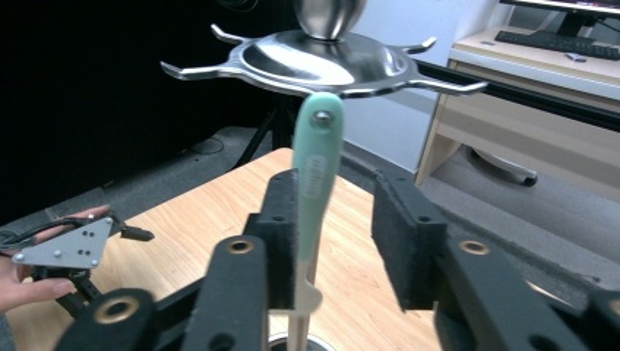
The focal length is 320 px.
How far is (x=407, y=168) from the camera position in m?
1.706

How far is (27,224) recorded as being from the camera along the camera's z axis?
4.146ft

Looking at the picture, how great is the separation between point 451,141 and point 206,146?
4.661 feet

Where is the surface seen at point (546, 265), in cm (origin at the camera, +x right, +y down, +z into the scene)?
(98.5, 37.6, 131.2)

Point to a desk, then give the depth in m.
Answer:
(540, 66), 1.132 m

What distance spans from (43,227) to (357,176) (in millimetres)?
1546

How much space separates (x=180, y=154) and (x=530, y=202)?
1.902 meters

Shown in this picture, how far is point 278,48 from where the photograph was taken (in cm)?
13.5

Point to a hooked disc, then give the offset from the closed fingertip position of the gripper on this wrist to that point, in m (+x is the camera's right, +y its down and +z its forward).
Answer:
[322, 62], offset (-0.004, -0.051, 0.012)

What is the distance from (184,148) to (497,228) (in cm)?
159.0

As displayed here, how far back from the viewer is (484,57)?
1222 millimetres

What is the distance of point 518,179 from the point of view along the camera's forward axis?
1.811m

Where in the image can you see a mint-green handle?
[315,176]

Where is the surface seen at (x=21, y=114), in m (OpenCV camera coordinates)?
(-0.978, -0.205, 1.071)

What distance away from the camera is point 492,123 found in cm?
134.4

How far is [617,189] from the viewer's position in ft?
3.765

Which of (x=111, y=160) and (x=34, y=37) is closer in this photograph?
(x=34, y=37)

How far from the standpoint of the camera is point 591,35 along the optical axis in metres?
1.425

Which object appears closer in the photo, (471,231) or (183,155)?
(471,231)

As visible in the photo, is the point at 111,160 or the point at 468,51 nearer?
the point at 468,51
